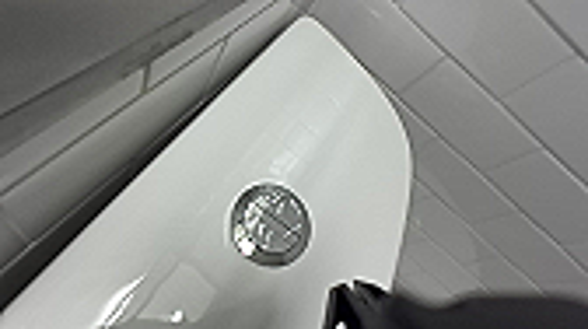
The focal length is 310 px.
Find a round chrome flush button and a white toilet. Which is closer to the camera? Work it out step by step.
Round chrome flush button: at (271, 225), depth ≈ 22.1 cm
White toilet: at (201, 253), depth ≈ 19.3 cm
Compare the depths: 19.3 < 22.1
Answer: white toilet
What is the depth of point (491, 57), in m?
0.33
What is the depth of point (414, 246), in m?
0.59
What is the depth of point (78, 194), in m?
0.21
